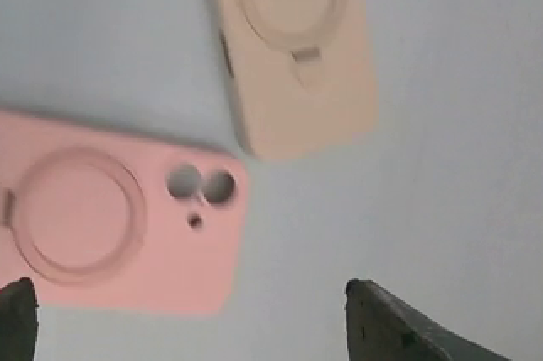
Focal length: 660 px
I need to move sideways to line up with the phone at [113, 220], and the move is 33 millimeters to the left.
